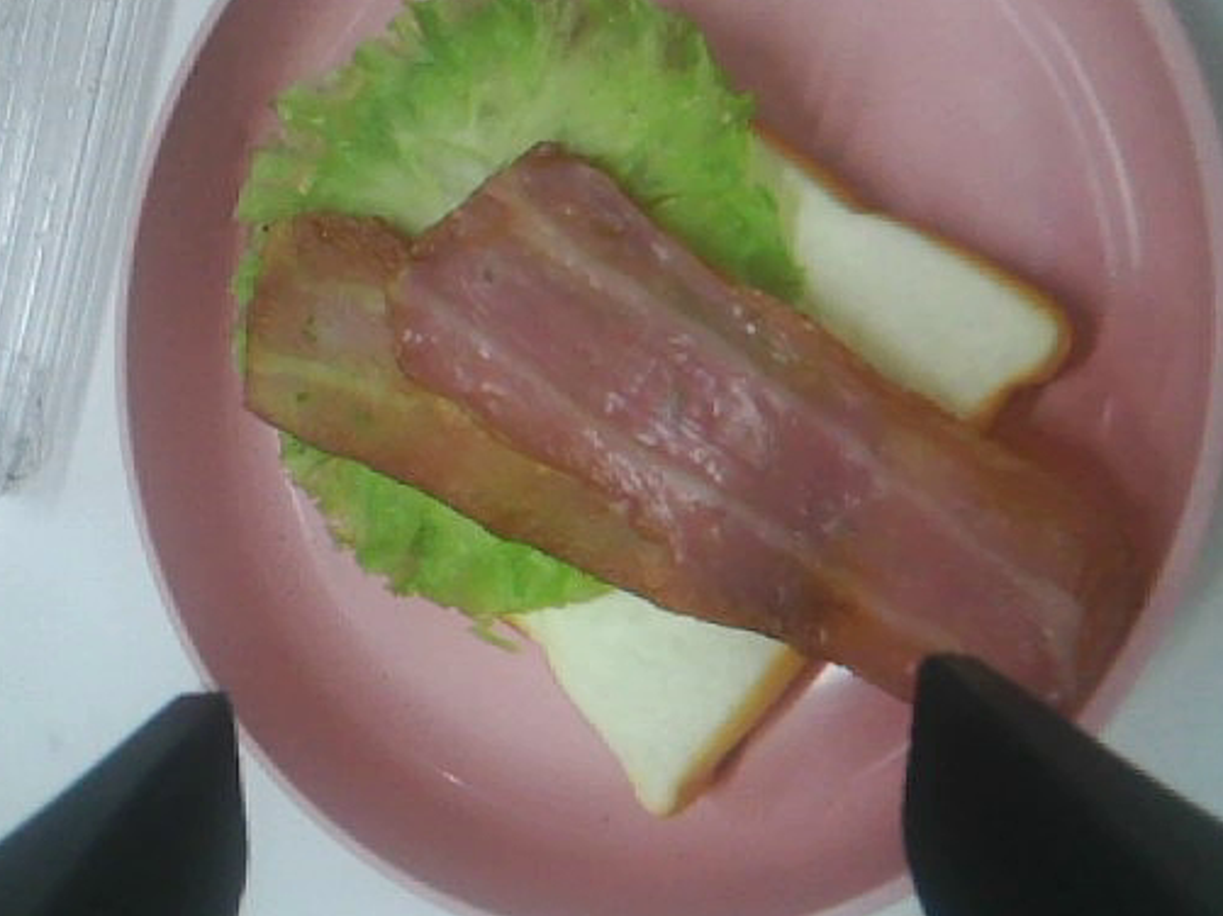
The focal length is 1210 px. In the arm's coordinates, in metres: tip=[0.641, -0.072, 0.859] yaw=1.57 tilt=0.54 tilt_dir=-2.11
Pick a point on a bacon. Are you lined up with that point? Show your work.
Bacon: at (829, 515)
Where the gripper would land: (774, 600)
Error right in the picture ~ 0.009 m
Error up in the picture ~ 0.015 m
Picture right, in the arm's axes = (cos(yaw), sin(yaw)) = (cos(1.57), sin(1.57)) = (0.001, 1.000)
Picture up, in the arm's axes = (-sin(yaw), cos(yaw)) = (-1.000, 0.001)
Move = error right * picture right + error up * picture up = 0.009 * (0.001, 1.000) + 0.015 * (-1.000, 0.001) = (-0.015, 0.009) m
Target = tip + move = (0.641, -0.072) + (-0.015, 0.009) = (0.626, -0.063) m
Distance to move = sqrt((-0.015)**2 + 0.009**2) = 0.017 m
Lined up (within 0.02 m)? 0.017 < 0.02, so yes
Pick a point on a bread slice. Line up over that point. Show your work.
Bread slice: at (673, 685)
Where the gripper would land: (774, 600)
Error right in the picture ~ -0.019 m
Error up in the picture ~ -0.018 m
Picture right, in the arm's axes = (cos(yaw), sin(yaw)) = (cos(1.57), sin(1.57)) = (0.001, 1.000)
Picture up, in the arm's axes = (-sin(yaw), cos(yaw)) = (-1.000, 0.001)
Move = error right * picture right + error up * picture up = -0.019 * (0.001, 1.000) + (-0.018) * (-1.000, 0.001) = (0.018, -0.019) m
Target = tip + move = (0.641, -0.072) + (0.018, -0.019) = (0.659, -0.091) m
Distance to move = sqrt(0.018**2 + (-0.019)**2) = 0.026 m
Lined up to begin with (within 0.02 m)? 0.026 >= 0.02, so no
